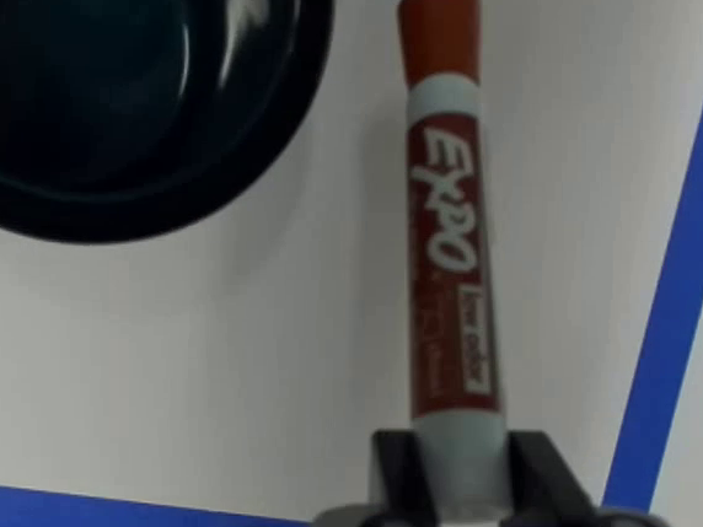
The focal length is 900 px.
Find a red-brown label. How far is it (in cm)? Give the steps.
Pixel: (447, 242)
Endpoints: (409, 266), (487, 261)
Span in pixels = sqrt((487 - 409)**2 + (266 - 261)**2) = 78 px
Real span ~ 1.5 cm
Depth = focal length * real span / span in pixels = 900 * 1.5 / 78 = 17.3 cm
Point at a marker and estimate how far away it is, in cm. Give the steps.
Pixel: (459, 404)
Endpoints: (409, 253), (487, 248)
Span in pixels = sqrt((487 - 409)**2 + (253 - 248)**2) = 78 px
Real span ~ 1.6 cm
Depth = focal length * real span / span in pixels = 900 * 1.6 / 78 = 18.5 cm
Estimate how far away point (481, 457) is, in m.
0.165
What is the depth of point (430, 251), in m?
0.183
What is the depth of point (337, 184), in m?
0.288
